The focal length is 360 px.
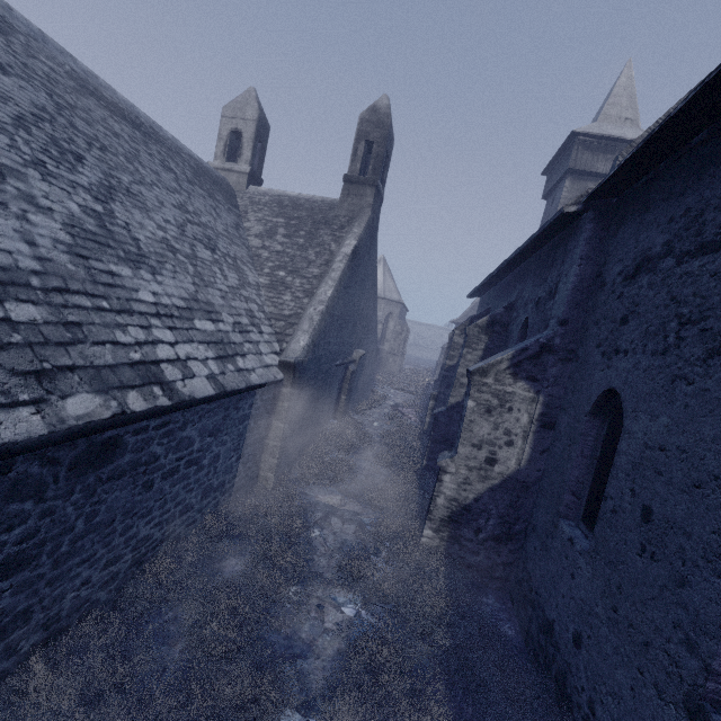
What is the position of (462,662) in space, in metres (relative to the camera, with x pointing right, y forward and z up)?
(1.42, 5.02, -4.21)

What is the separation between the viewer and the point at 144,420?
447 centimetres

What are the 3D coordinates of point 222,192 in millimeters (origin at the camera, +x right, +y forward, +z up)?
(-5024, 13125, 6132)

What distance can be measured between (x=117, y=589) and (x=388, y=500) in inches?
230

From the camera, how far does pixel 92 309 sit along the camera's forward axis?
436 centimetres

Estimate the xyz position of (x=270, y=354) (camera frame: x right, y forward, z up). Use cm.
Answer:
(-205, 827, 14)

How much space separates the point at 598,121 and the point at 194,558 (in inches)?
946

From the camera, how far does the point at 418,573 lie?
6.24 metres

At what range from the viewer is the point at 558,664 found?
4629mm

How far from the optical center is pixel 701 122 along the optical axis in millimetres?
3988

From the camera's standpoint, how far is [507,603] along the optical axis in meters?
6.55

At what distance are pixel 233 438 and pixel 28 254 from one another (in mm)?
4099

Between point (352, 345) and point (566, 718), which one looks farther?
point (352, 345)

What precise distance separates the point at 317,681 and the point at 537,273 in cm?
880

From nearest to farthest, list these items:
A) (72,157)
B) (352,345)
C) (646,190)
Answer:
1. (646,190)
2. (72,157)
3. (352,345)

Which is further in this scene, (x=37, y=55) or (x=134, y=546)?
(x=37, y=55)

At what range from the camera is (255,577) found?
18.2 feet

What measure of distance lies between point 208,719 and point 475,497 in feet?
16.7

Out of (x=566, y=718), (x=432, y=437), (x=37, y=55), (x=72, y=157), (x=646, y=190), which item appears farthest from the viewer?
(x=432, y=437)

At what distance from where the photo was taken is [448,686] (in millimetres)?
4480

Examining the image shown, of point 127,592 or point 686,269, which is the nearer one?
point 686,269

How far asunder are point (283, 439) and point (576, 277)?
22.2 feet

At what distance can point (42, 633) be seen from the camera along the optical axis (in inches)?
145
